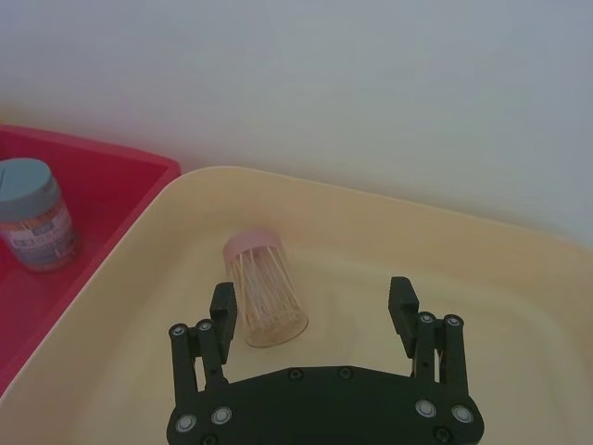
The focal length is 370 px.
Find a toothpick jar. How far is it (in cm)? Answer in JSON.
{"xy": [264, 293], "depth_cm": 26.0}
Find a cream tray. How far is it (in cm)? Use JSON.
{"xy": [483, 279], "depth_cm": 32.5}
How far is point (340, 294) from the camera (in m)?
0.32
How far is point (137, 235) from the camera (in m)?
0.25
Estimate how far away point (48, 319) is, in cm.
19.4
